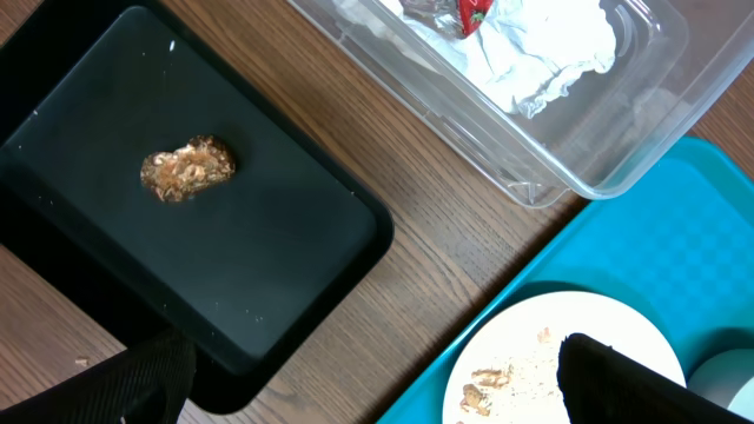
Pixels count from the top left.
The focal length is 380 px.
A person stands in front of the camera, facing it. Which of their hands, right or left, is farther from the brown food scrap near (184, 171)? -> left
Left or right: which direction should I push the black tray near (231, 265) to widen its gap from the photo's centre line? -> left
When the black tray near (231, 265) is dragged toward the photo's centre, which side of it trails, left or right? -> left
